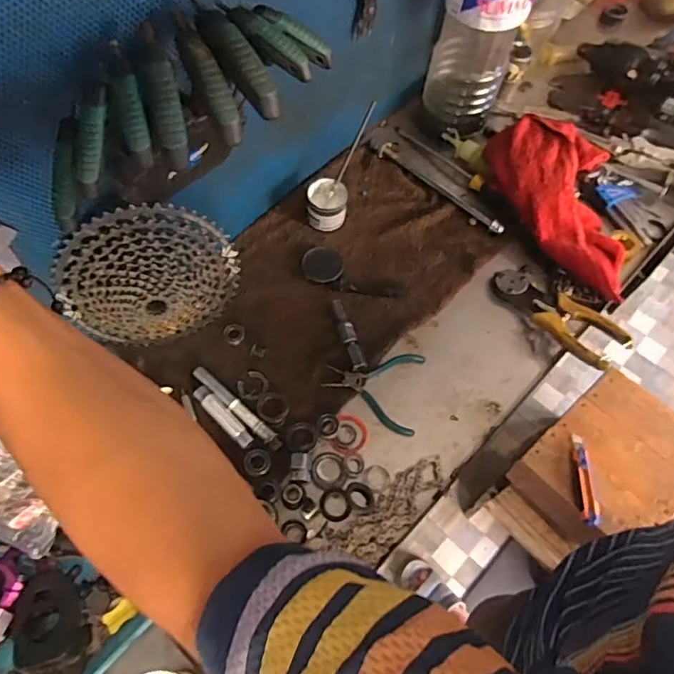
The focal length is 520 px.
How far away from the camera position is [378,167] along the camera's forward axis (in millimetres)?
780

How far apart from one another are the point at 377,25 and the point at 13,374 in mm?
649

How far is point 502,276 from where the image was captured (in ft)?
2.325

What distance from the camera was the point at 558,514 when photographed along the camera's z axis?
111.7 centimetres

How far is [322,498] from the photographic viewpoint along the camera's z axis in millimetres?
581

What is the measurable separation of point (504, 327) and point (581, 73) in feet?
1.676

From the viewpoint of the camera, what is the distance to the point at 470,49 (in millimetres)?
765

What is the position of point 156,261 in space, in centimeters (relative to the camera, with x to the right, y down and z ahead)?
(-18.9, -7.9, 53.3)

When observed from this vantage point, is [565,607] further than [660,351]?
No

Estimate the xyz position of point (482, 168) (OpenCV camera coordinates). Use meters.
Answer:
(0.203, -0.240, 0.761)

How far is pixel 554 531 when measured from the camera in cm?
118.8

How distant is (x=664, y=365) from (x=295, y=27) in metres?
1.631

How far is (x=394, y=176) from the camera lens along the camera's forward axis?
77.9 cm

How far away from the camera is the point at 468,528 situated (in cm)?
143.8

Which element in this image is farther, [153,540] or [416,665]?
[153,540]

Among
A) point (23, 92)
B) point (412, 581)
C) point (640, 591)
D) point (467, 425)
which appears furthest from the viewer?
point (412, 581)

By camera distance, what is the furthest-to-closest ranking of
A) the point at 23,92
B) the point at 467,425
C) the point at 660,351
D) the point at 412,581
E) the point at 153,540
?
the point at 660,351 → the point at 412,581 → the point at 467,425 → the point at 23,92 → the point at 153,540

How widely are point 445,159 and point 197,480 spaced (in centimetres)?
68.2

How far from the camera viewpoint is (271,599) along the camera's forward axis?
21.9 centimetres

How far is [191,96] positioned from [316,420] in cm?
36.4

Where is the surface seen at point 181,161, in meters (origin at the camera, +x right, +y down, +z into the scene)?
(-0.114, -0.128, 0.373)

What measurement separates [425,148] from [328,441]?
486mm

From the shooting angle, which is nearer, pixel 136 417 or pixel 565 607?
pixel 136 417
